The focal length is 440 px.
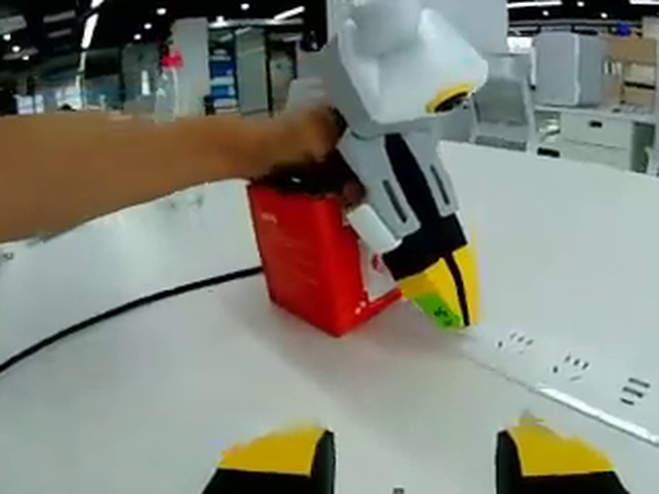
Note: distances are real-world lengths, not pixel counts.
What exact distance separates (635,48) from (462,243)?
2770 millimetres

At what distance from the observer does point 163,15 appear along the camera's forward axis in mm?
4991

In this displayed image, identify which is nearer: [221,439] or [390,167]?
[221,439]

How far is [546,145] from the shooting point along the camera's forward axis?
6.693ft

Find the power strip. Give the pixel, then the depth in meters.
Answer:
(571, 375), 0.223 meters

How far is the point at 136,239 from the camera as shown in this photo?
0.524 meters

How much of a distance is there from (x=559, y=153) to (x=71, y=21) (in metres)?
5.764

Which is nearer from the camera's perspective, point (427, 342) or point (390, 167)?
point (390, 167)

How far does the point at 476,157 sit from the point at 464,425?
0.700 m

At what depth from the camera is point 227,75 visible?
5213 mm

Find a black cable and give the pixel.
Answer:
(13,361)

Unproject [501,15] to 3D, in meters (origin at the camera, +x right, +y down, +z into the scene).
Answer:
(1.327, -1.877, 2.949)

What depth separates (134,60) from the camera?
16.330ft

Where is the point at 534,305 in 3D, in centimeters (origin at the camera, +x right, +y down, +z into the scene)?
(15.3, 4.7, 30.1)

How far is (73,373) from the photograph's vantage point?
0.270 meters

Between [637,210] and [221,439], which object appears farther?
[637,210]

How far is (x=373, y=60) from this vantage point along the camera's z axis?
0.676 ft

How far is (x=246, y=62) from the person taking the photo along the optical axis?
4984mm

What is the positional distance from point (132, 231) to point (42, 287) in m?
0.170

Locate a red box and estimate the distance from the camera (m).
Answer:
(307, 264), 0.287 m
